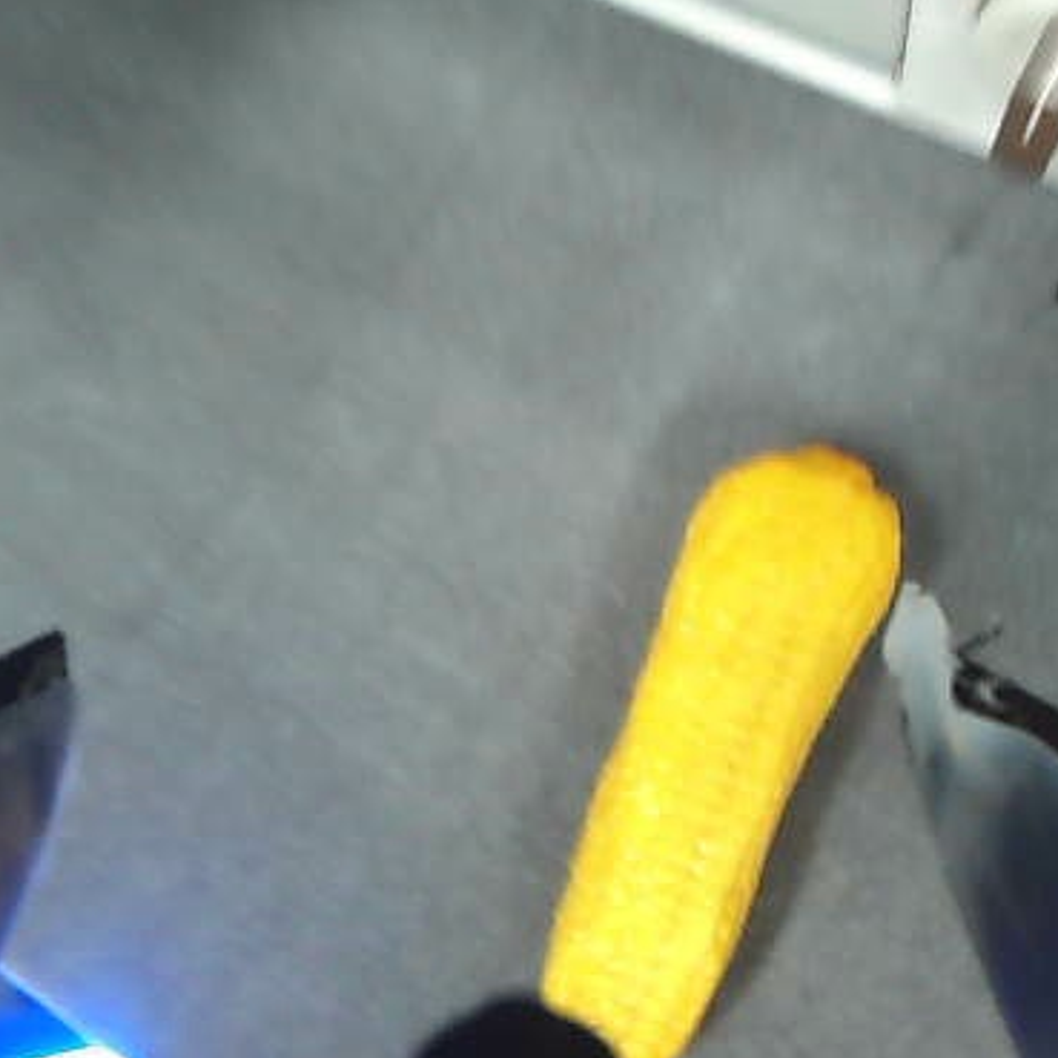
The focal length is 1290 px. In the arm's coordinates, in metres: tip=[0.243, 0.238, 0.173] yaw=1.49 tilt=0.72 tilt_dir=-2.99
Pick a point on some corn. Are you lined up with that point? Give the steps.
Corn: at (735, 741)
Spot straight below the gripper: (631, 762)
Gap right in the image ~ 0.022 m
Gap up in the image ~ 0.004 m
Image right, in the arm's axes = (cos(yaw), sin(yaw)) = (cos(1.49), sin(1.49)) = (0.081, 0.997)
Image up, in the arm's axes = (-sin(yaw), cos(yaw)) = (-0.997, 0.081)
Move = gap right * image right + gap up * image up = 0.022 * (0.081, 0.997) + 0.004 * (-0.997, 0.081) = (-0.002, 0.022) m
Target = tip + move = (0.243, 0.238) + (-0.002, 0.022) = (0.241, 0.260) m
Distance to move = sqrt((-0.002)**2 + 0.022**2) = 0.022 m
Lined up (within 0.02 m)? 0.022 >= 0.02, so no
